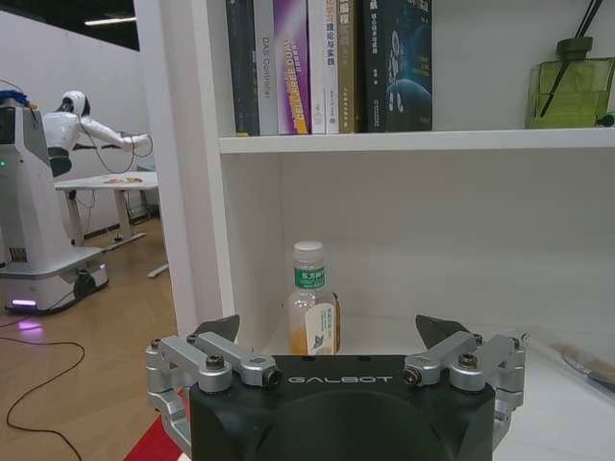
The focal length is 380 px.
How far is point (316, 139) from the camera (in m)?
0.419
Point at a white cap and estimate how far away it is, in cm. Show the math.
Position in the image: (308, 252)
Edges: (293, 252), (323, 252)
Apparent span = 323 - 293 = 30 px
Physical span: about 3.9 cm
Depth = focal length * physical span / apparent span = 380 * 3.9 / 30 = 49.4 cm
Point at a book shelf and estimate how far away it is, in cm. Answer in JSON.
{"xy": [414, 140], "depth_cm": 39.7}
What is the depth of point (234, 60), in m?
0.474
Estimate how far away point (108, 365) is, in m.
1.894
